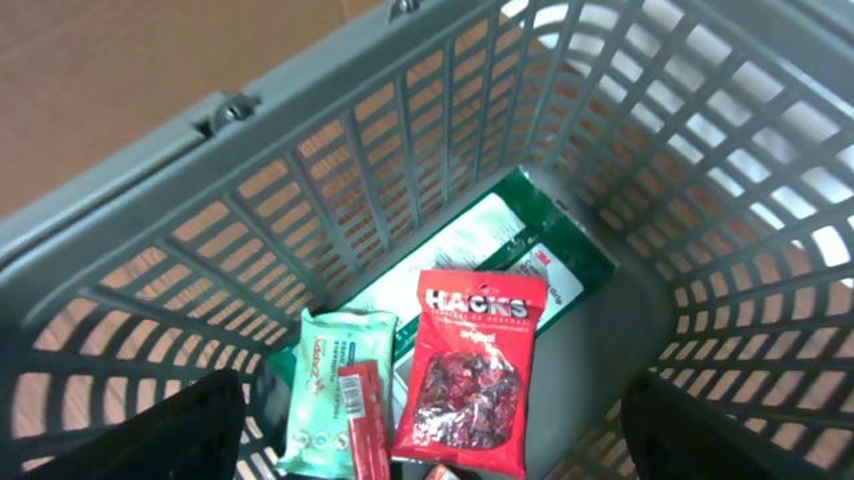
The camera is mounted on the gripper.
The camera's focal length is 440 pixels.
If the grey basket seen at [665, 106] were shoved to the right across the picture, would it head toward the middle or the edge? the edge
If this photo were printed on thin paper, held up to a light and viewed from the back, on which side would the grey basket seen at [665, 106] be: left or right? left
